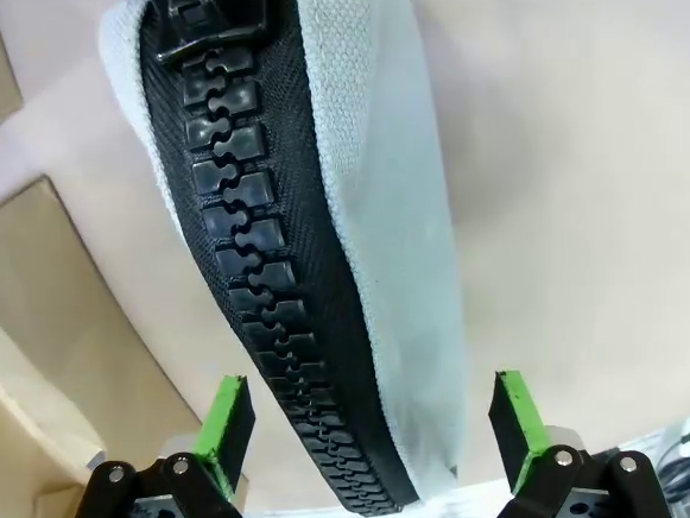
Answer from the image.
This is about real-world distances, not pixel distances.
Straight-line distance, pixel (578, 291) to pixel (650, 517): 0.140 m.
From pixel (285, 199) to pixel (359, 487) it is 0.093 m.
Relative to the camera, pixel (650, 517) sits at a depth of 0.063 m.
Pixel (285, 199) sits 0.071 m from the camera.
The distance from the camera to pixel (325, 322) comes out to 0.082 m.
Measured from the camera, pixel (682, 166) is 0.154 m away.
Measured in 3D, the distance from pixel (682, 166) to pixel (325, 322) is 0.183 m.
Of pixel (63, 403) and pixel (359, 487), the one nearer the lens is pixel (359, 487).
